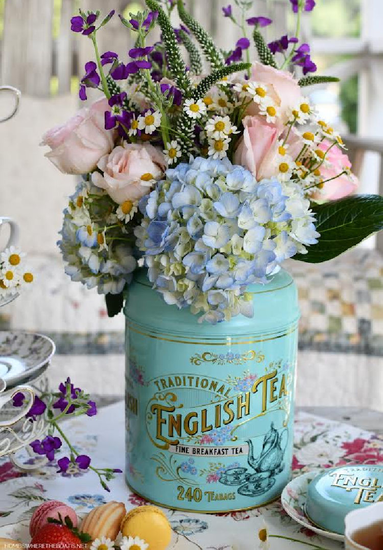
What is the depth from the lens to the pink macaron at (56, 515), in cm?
61.4
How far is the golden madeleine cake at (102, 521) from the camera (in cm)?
60.5
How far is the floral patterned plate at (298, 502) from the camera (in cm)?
70.9
